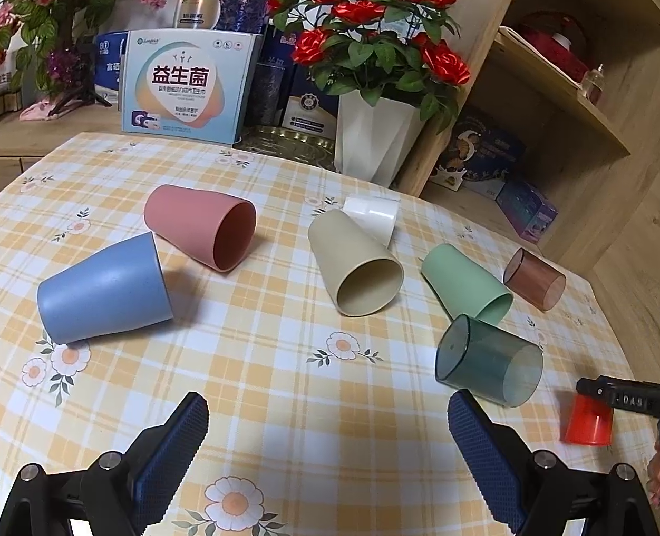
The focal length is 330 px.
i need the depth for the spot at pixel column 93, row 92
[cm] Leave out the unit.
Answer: 64.1
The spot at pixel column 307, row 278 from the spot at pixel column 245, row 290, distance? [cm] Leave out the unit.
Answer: 6.7
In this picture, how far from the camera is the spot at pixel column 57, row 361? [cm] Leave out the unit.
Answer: 18.0
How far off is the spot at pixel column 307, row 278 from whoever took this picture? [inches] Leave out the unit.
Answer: 13.1
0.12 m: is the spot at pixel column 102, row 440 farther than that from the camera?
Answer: yes
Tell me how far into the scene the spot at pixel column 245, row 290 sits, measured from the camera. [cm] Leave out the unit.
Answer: 29.6
